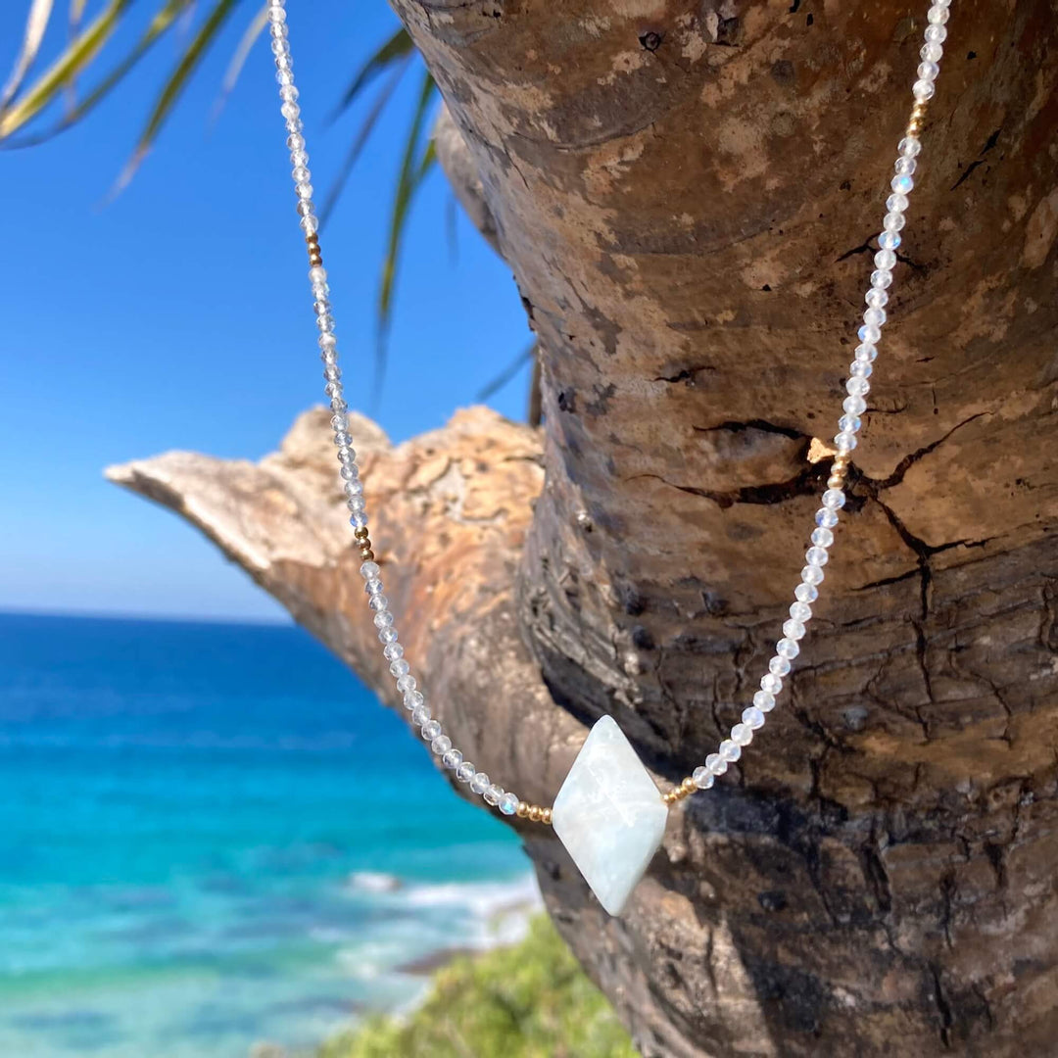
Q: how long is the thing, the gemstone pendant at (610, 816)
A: 0.028 m
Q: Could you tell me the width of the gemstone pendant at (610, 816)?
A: 0.017 m
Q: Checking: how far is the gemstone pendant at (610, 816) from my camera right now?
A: 0.198 m
